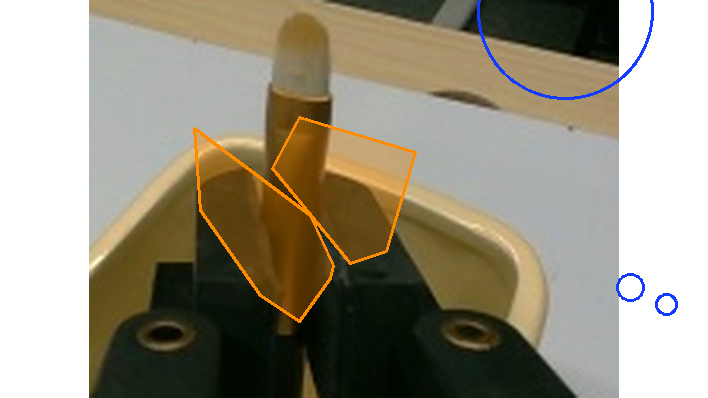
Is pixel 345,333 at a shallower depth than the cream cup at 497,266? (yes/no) Yes
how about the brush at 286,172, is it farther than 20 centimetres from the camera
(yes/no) No
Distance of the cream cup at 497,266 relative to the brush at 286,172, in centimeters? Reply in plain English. Measured point to point, the brush at 286,172 and the cream cup at 497,266 are 7.0 centimetres apart.
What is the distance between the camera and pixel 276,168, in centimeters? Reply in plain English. Pixel 276,168 has a depth from the camera of 8.6 centimetres.
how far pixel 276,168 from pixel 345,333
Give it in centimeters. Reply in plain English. Pixel 345,333 lies at a distance from pixel 276,168 of about 2.3 centimetres.
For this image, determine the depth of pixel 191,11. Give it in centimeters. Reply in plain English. Measured from the camera, pixel 191,11 is 44.2 centimetres away.
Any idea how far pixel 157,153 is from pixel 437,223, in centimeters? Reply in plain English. Measured point to point, pixel 157,153 and pixel 437,223 are 19.9 centimetres apart.
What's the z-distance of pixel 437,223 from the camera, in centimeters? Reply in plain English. Looking through the camera, pixel 437,223 is about 14.8 centimetres away.
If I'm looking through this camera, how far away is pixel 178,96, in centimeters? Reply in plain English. Pixel 178,96 appears at a camera distance of 34.3 centimetres.
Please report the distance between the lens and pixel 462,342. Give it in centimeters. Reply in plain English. Relative to the camera, pixel 462,342 sits at a depth of 7.3 centimetres.
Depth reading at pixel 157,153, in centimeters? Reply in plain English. The depth of pixel 157,153 is 31.3 centimetres.
